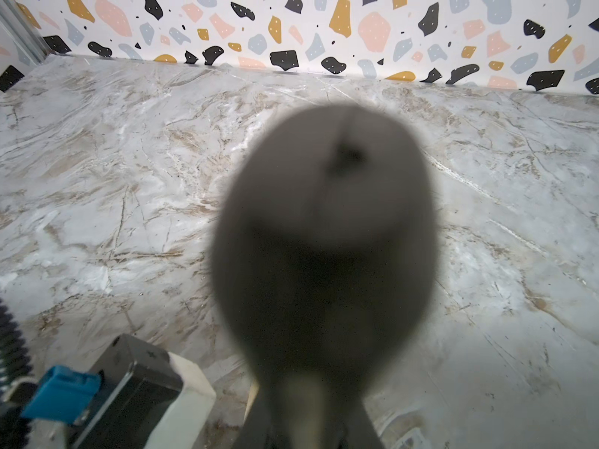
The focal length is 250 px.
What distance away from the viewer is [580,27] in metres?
0.399

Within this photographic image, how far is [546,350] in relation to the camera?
0.777ft

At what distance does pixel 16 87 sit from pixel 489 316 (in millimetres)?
817

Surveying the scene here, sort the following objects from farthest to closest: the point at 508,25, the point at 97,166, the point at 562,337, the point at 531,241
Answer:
the point at 508,25 > the point at 97,166 > the point at 531,241 > the point at 562,337

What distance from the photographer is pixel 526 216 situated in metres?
0.315

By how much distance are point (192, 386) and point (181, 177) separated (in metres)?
0.303

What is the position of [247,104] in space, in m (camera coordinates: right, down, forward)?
(-0.091, -0.196, 0.444)

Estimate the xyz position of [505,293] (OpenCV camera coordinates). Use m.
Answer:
(0.223, 0.069, 0.266)

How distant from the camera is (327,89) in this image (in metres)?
0.461

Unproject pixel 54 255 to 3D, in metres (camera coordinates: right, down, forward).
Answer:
(-0.285, 0.034, 0.303)

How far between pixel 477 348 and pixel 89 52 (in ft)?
2.769

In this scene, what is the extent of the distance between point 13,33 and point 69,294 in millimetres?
587

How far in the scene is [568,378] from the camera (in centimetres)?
22.5

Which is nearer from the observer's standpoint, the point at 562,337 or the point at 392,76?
the point at 562,337

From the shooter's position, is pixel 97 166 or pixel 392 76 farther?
pixel 392 76

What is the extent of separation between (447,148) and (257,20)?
1.315 ft

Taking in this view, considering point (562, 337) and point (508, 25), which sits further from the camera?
point (508, 25)

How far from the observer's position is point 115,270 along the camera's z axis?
29.1 centimetres

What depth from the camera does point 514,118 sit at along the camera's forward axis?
0.410 m

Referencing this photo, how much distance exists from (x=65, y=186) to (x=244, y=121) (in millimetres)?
264

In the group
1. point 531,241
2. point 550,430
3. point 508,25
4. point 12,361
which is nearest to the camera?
point 12,361

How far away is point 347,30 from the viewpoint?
458mm

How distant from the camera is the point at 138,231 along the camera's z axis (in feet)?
1.038
